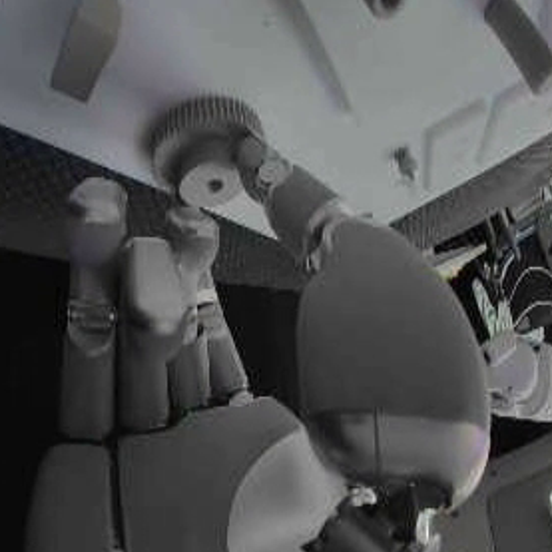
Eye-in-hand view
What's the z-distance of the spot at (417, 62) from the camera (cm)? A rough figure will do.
Roughly 10 cm.
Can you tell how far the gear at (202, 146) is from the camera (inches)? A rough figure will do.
Roughly 4 in.
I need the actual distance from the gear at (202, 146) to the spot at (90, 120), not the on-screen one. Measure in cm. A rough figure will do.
Roughly 5 cm.
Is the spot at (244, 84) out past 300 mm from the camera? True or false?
False.
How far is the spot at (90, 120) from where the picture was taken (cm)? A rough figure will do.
Roughly 9 cm.
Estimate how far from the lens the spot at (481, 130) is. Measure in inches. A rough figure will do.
Roughly 7 in.
